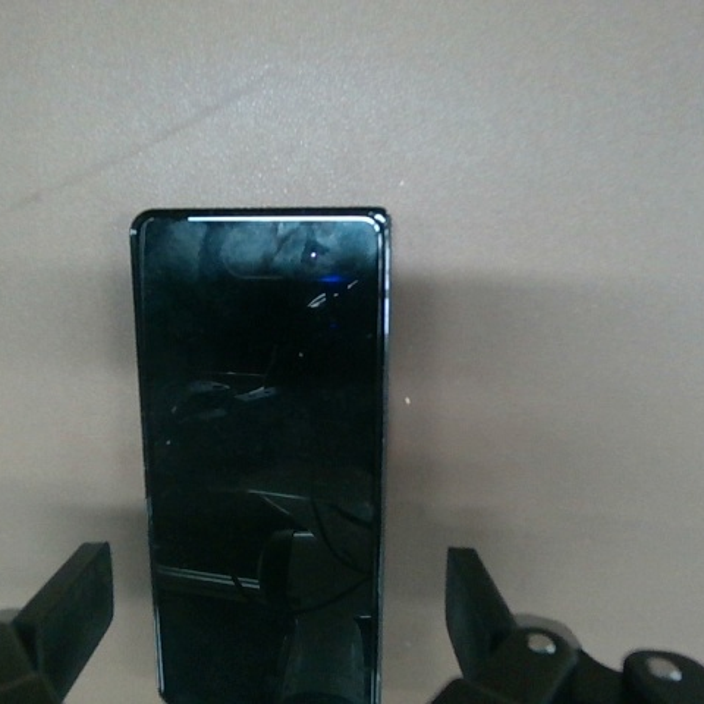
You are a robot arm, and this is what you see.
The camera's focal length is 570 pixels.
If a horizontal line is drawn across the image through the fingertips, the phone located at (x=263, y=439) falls above it.
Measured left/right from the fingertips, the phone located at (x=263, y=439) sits 6 mm to the left.
